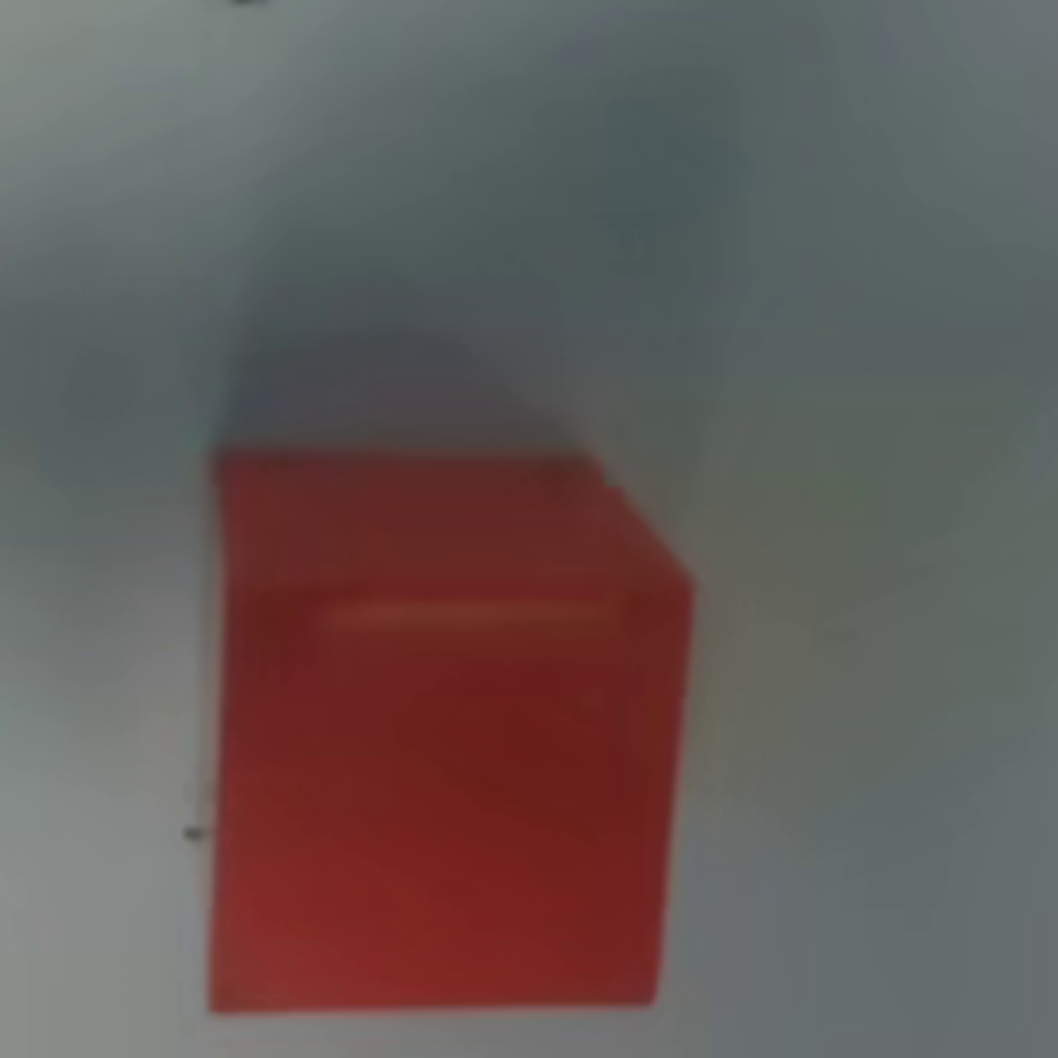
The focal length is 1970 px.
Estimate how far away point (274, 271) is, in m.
0.20
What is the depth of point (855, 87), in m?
0.20
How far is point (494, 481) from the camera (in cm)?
20.3
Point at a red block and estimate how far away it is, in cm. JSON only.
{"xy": [455, 629], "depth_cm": 17.1}
